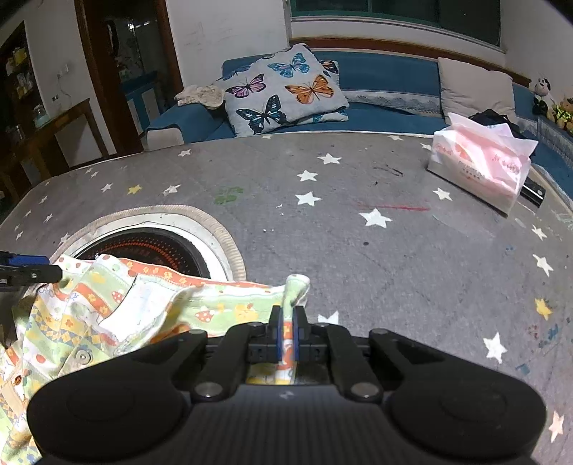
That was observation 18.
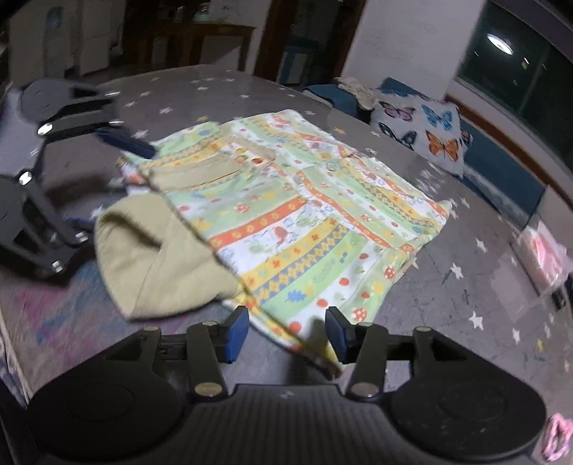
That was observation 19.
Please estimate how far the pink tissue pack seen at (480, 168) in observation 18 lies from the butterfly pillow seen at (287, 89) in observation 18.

About 122cm.

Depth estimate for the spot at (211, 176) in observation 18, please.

33cm or so.

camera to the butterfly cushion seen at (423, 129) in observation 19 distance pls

It's roughly 127cm from the lens.

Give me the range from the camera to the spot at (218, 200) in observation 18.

It's about 29cm away.

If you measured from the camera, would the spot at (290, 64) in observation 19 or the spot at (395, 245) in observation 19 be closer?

I'd say the spot at (395, 245) in observation 19.

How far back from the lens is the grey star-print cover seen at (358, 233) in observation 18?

I'd say 23cm.

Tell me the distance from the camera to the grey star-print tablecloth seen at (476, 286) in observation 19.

Roughly 27cm.

